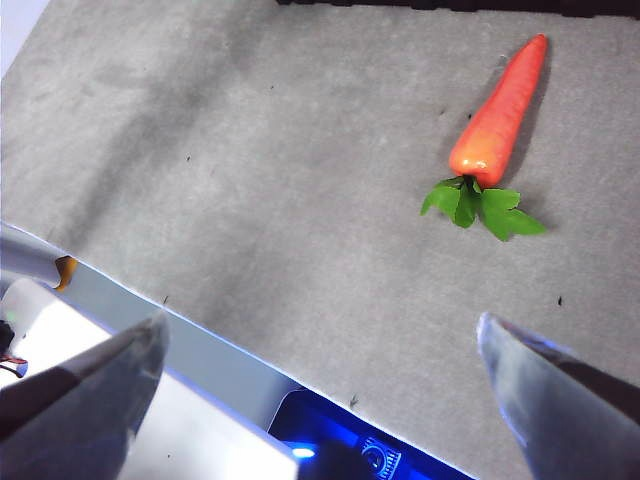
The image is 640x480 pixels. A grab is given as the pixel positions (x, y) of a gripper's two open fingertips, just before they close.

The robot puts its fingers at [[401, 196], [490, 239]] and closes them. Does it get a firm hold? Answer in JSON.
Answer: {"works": false, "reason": "off_balance"}

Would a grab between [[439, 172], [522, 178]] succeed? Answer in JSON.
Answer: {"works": true}

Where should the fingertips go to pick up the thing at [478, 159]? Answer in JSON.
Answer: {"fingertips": [[452, 137], [539, 129]]}

